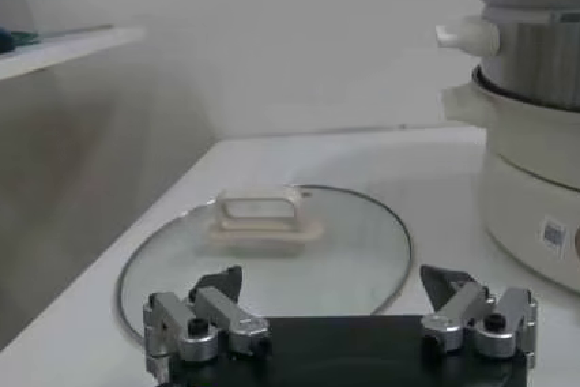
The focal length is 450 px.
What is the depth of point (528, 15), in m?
0.305
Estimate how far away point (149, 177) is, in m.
0.850
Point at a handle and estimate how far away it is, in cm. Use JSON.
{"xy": [470, 37], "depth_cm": 35.1}
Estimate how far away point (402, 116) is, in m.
0.731
